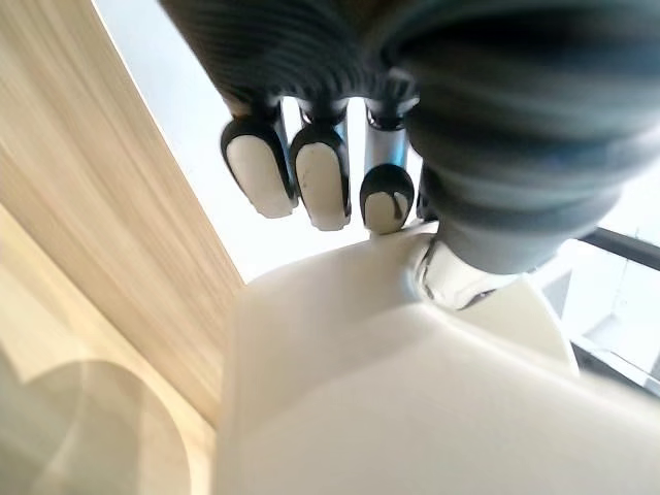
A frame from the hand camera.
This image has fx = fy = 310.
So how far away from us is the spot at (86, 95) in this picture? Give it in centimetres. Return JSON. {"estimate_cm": 11.1}
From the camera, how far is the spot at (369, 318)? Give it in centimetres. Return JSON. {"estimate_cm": 9.8}
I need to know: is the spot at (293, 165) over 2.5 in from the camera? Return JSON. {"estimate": true}
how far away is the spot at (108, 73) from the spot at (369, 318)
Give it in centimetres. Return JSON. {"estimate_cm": 12.8}
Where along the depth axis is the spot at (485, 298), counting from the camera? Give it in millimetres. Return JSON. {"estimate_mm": 93}
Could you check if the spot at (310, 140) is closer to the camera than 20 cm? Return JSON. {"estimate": true}
